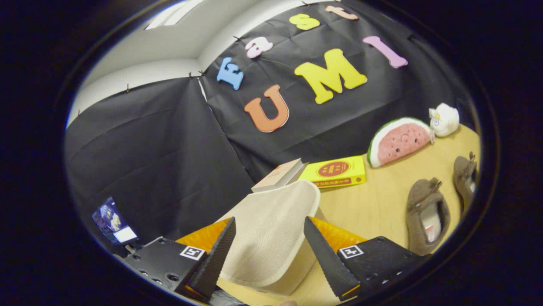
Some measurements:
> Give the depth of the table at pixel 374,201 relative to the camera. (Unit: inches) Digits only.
10.9
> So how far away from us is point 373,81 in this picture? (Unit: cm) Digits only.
50.9
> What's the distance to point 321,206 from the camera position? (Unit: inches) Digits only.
15.6
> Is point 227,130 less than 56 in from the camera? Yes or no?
Yes
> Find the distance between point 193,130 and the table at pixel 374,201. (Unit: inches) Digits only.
46.6
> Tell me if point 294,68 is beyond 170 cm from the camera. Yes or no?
No
